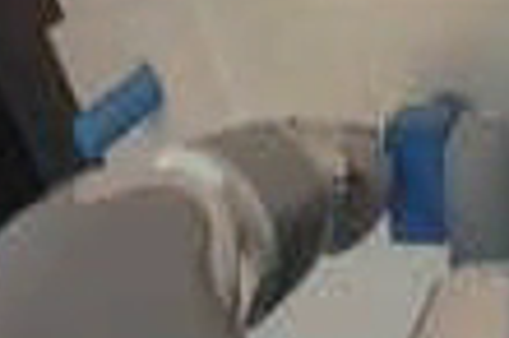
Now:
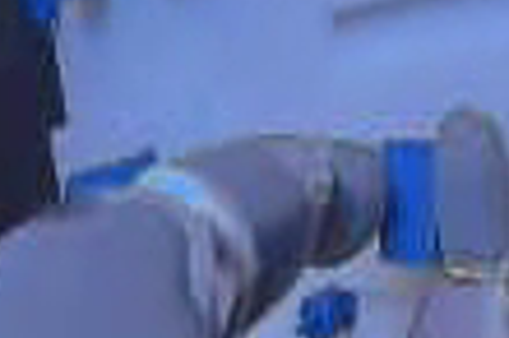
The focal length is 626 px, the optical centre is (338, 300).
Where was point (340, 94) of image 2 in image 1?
[318, 27]
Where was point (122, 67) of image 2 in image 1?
out of view
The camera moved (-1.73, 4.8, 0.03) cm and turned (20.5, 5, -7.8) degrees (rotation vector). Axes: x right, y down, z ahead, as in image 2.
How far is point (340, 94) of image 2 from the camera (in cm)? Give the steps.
In image 1: (318, 27)
Lens distortion: too large to triangulate
Estimated depth ≈ 17.8 cm
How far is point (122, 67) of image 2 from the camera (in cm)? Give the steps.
In image 1: out of view, so can't triangulate
Estimated depth ≈ 26.6 cm
